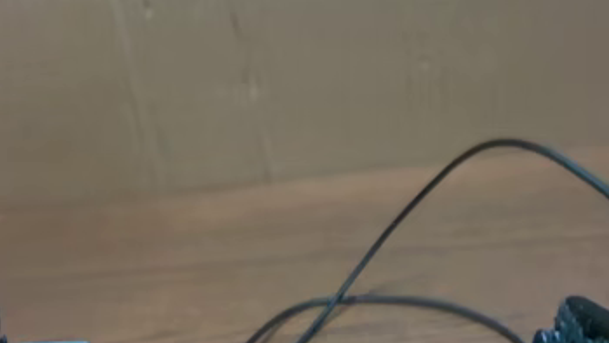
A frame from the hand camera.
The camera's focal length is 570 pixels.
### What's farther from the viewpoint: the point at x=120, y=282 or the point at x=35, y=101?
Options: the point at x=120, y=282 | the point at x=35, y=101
the point at x=35, y=101

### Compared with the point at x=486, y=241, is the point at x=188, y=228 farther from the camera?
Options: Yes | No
Yes

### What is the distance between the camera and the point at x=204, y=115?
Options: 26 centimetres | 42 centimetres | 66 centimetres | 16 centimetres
66 centimetres

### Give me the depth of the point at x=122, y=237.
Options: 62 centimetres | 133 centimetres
62 centimetres

